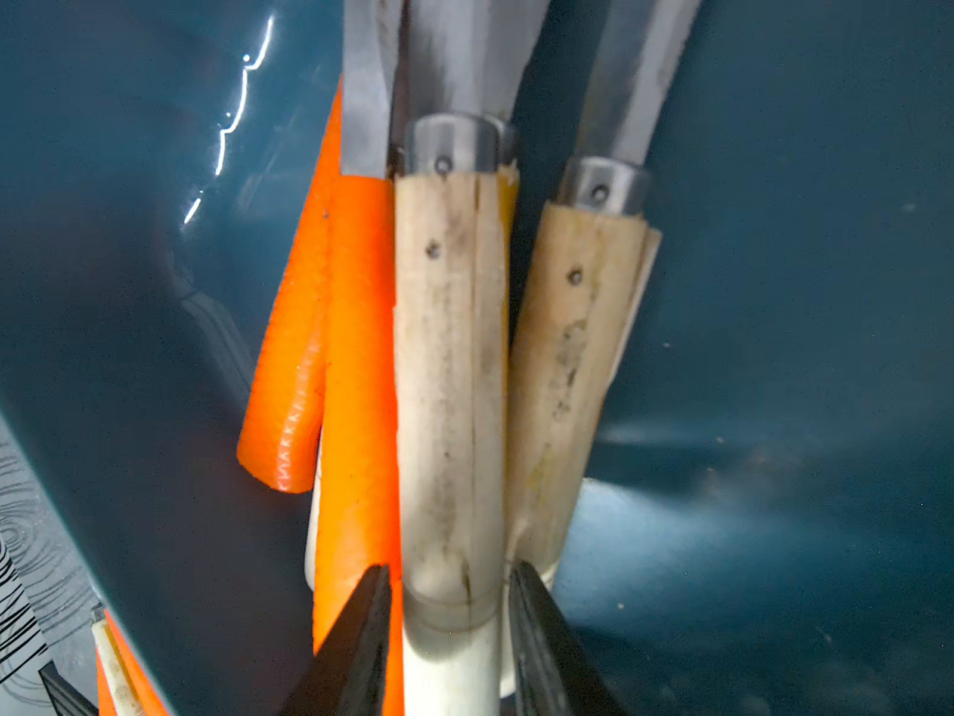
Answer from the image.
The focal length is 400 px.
Of the orange handle located at (x=288, y=389) and the wooden handle located at (x=451, y=230), is the wooden handle located at (x=451, y=230) the one that isn't nearer the camera?
no
From the camera's view, to catch the orange handle located at (x=288, y=389) before it topples sideways into the wooden handle located at (x=451, y=230), put the support on its left or right side?
right
If you number the objects in this photo along a horizontal line so that the orange handle located at (x=288, y=389) gets a larger number than the wooden handle located at (x=451, y=230), do you start counting from the right or left?
right
To crop the wooden handle located at (x=451, y=230) out of the photo while keeping the orange handle located at (x=288, y=389), which edge should you trim from: bottom or top?
top
